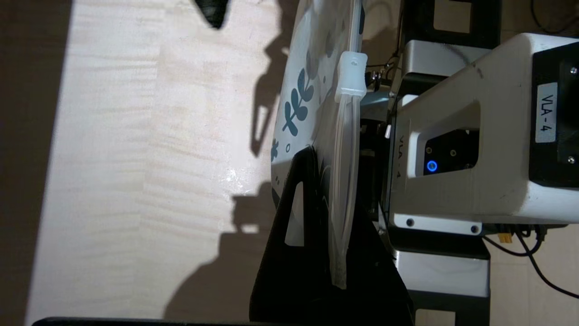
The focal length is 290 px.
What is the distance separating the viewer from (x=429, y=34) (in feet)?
1.504

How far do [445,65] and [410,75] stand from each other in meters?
0.055

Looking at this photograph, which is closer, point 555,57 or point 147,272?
point 555,57

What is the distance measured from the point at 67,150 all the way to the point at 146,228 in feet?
0.323

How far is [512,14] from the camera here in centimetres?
125.5

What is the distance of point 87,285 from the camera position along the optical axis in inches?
9.64

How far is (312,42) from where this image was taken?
136 mm

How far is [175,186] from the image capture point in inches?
10.25

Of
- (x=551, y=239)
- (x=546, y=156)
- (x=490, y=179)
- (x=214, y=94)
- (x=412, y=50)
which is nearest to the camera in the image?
(x=546, y=156)

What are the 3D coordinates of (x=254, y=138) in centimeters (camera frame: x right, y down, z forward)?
(-3.5, -2.5, 27.3)

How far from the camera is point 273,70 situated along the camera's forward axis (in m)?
0.281

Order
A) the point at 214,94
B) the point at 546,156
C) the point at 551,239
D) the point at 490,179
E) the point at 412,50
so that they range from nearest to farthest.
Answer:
1. the point at 546,156
2. the point at 490,179
3. the point at 214,94
4. the point at 412,50
5. the point at 551,239

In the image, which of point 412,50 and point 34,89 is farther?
point 412,50

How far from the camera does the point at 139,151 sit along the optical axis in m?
0.260

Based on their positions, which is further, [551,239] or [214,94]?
[551,239]

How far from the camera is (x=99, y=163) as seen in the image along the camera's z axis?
25.5cm

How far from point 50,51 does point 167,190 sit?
0.164m

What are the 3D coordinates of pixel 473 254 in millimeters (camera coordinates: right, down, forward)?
(267, 131, 426)

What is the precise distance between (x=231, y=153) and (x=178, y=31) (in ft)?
0.412

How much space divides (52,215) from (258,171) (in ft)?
0.596

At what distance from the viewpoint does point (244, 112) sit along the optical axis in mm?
273

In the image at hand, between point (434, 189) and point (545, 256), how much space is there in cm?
133.8

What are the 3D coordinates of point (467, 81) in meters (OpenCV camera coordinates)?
(0.169, -0.080, 0.280)
